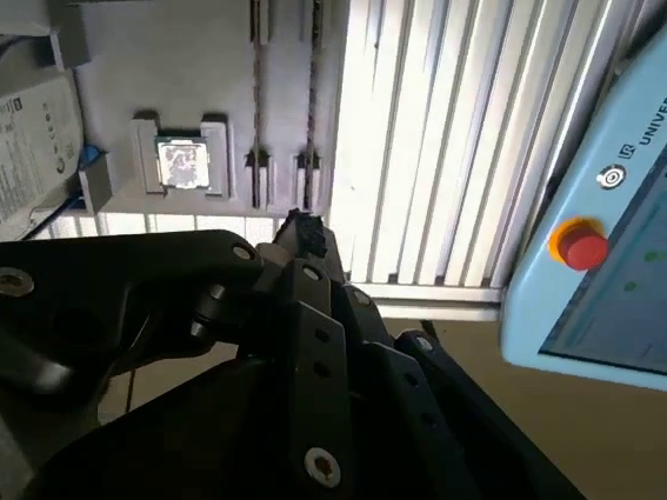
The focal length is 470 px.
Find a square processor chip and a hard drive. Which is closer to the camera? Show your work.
Square processor chip: at (180, 164), depth: about 32.1 cm
Hard drive: at (14, 145), depth: about 24.2 cm
Comparison: 24.2 < 32.1
Closer to the camera: hard drive
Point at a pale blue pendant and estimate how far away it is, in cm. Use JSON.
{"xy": [613, 275], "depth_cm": 35.1}
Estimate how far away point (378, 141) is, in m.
0.331
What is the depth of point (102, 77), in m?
0.301
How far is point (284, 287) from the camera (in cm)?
10.7
